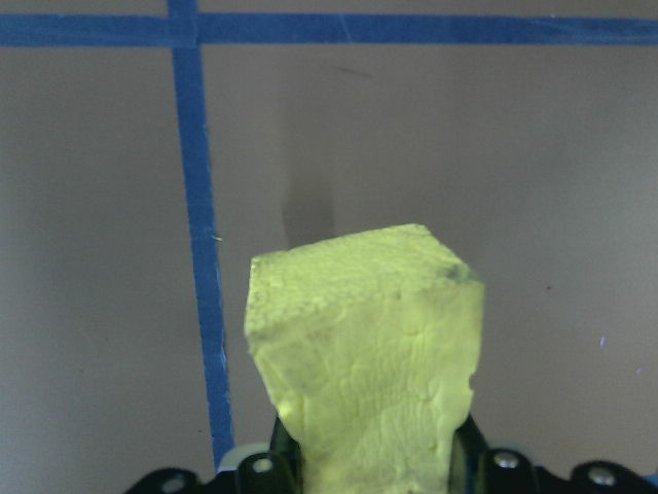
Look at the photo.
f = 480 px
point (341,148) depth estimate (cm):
18.5
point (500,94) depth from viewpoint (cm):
18.6
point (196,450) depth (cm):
22.2
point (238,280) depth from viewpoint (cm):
19.7
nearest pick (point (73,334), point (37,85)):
point (37,85)
